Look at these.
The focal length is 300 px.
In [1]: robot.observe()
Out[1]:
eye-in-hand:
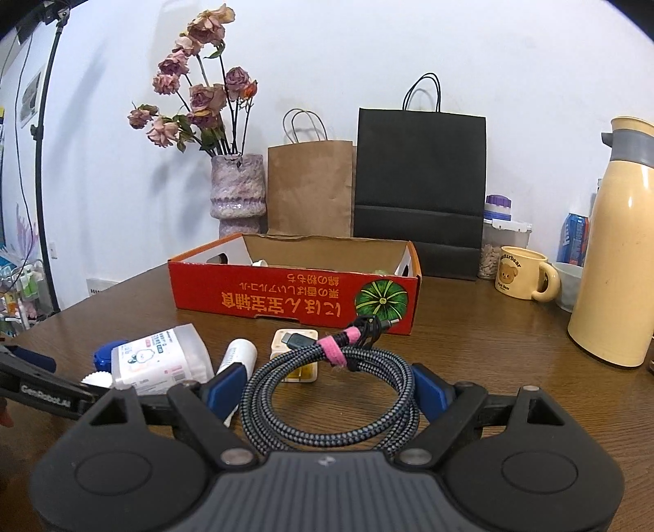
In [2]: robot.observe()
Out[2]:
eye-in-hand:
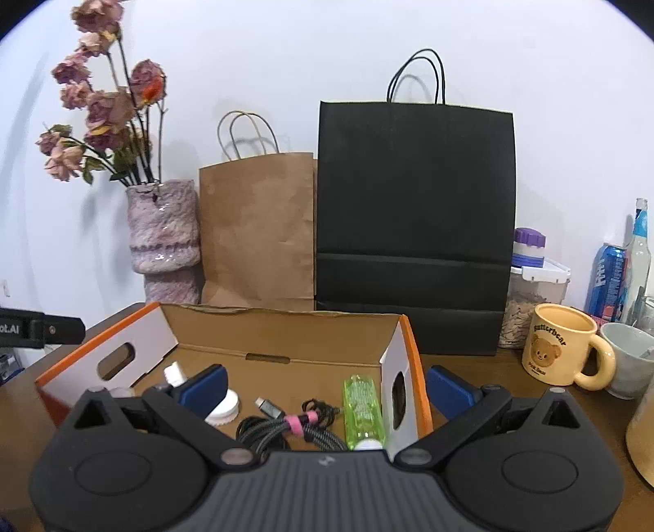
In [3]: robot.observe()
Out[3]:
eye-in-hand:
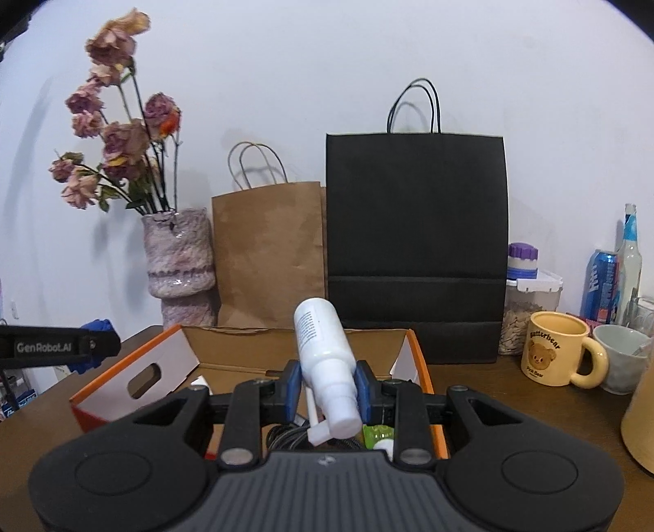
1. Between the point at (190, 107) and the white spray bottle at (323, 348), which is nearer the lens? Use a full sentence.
Of the point at (190, 107) and the white spray bottle at (323, 348), the one nearer the lens is the white spray bottle at (323, 348).
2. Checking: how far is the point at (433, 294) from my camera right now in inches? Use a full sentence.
The camera is separated from the point at (433, 294) by 15.6 inches.
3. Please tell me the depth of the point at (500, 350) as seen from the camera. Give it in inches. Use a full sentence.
The z-distance from the camera to the point at (500, 350) is 16.2 inches.
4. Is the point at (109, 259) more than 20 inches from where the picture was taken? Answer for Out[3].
Yes
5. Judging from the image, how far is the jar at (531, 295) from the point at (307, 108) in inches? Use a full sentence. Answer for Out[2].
The real-world distance between the jar at (531, 295) and the point at (307, 108) is approximately 17.4 inches.
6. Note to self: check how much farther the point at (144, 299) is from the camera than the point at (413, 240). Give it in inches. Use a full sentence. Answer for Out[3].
The front-to-back separation from the point at (413, 240) back to the point at (144, 299) is 10.0 inches.
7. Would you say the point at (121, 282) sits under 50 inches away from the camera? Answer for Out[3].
Yes
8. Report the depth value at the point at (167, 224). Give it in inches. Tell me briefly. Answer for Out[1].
The depth of the point at (167, 224) is 33.1 inches.
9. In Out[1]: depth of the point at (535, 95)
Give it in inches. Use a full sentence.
From the lens, the point at (535, 95) is about 18.5 inches away.
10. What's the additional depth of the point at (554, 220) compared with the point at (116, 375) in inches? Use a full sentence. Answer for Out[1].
Relative to the point at (116, 375), the point at (554, 220) is further back by 14.9 inches.
